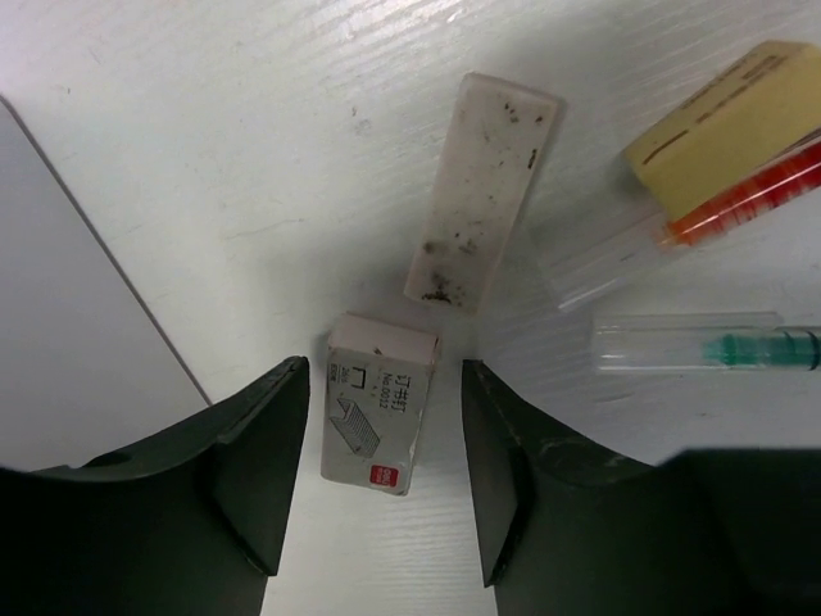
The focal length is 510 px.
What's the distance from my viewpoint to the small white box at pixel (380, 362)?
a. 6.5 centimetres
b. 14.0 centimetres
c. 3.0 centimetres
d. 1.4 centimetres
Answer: b
